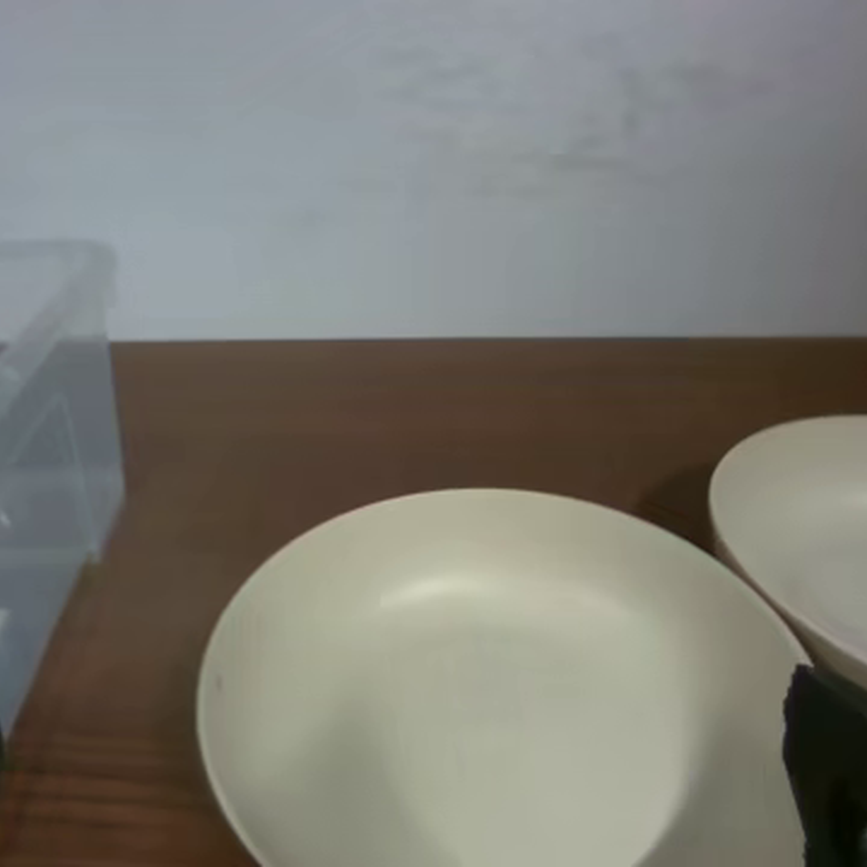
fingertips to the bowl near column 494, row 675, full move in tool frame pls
4.8 cm right / 15.1 cm down / 17.7 cm forward

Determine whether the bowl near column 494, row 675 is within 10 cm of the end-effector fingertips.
No

